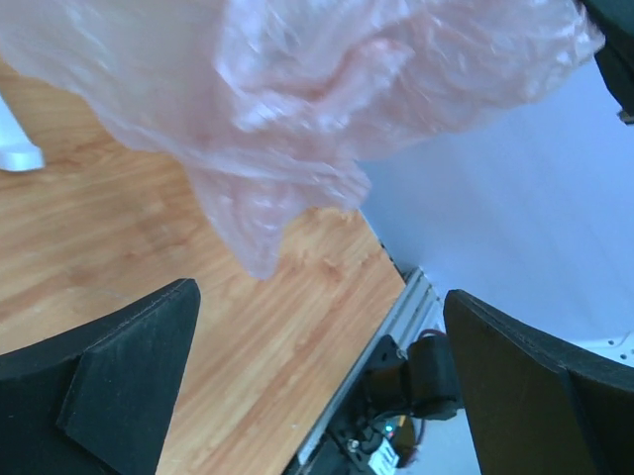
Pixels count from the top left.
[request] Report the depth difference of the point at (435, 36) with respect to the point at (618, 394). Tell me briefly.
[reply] Depth difference is 14.4 centimeters.
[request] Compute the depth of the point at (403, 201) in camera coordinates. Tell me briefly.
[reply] 77.9 centimeters or so.
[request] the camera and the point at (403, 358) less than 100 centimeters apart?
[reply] yes
